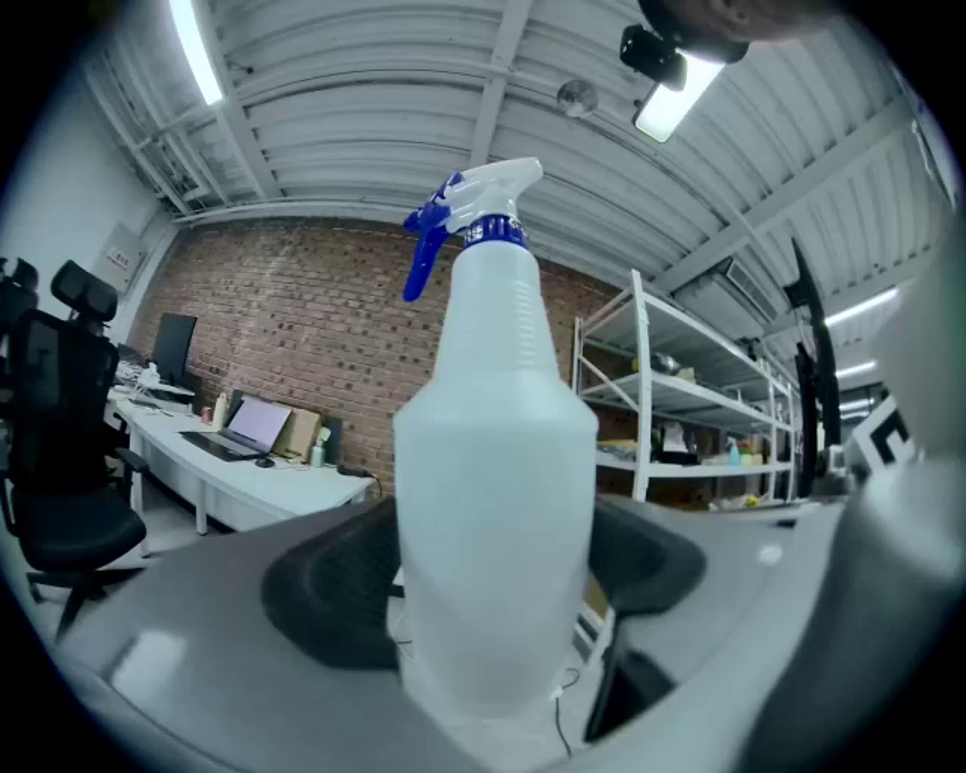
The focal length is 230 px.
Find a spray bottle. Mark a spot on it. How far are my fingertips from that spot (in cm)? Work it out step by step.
Where the fingertips would meet: pixel (503, 490), depth ≈ 11.0 cm
Spray bottle: pixel (494, 441), depth ≈ 5.5 cm
Ahead = object depth - fingertip depth = 5.5 - 11.0 = -5.5 cm
Right of the fingertips ≈ -0.6 cm
Down from the fingertips ≈ -3.9 cm
Distance = sqrt(ahead^2 + right^2 + down^2) = sqrt((-5.5)^2 + (-0.6)^2 + (-3.9)^2) = 6.8 cm
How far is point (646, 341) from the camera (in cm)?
92.7
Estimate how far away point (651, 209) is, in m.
1.31
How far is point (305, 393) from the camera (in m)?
1.16
